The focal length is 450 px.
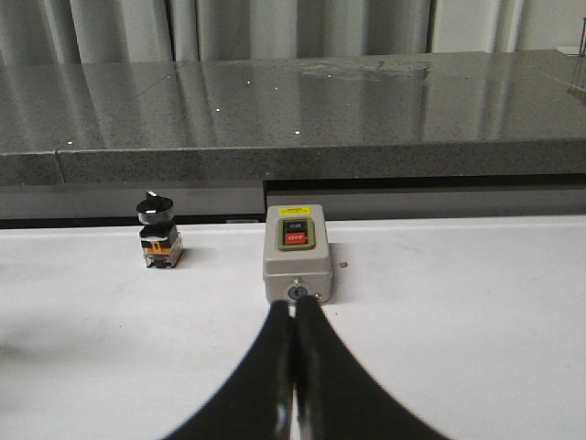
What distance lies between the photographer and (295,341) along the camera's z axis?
90 millimetres

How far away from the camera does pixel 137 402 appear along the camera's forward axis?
316 millimetres

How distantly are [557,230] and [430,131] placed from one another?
0.579ft

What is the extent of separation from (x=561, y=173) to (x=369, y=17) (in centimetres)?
67.4

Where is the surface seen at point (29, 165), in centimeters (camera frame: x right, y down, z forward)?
(-28.7, -4.8, 50.1)

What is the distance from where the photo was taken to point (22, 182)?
51.1 cm

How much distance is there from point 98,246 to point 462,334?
0.385m

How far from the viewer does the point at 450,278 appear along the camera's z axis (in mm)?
433

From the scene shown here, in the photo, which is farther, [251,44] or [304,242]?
[251,44]

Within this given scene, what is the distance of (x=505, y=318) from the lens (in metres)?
0.380

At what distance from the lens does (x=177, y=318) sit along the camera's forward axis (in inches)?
15.51

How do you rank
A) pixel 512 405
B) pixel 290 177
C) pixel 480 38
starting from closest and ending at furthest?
pixel 512 405, pixel 290 177, pixel 480 38

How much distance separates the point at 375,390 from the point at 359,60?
1.027 m

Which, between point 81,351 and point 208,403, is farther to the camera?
point 81,351

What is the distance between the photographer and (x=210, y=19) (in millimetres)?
1029

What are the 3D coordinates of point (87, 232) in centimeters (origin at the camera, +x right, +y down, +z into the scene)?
(-23.9, 2.7, 53.5)

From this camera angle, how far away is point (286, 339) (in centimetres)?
9.0

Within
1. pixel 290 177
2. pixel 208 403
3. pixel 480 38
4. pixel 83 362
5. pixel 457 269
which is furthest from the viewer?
pixel 480 38

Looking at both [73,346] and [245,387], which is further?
[73,346]

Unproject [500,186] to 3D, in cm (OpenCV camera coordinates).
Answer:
(24.4, -2.6, 52.7)

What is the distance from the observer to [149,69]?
0.962 metres

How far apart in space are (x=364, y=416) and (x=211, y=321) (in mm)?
340

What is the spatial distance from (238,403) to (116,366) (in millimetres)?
318
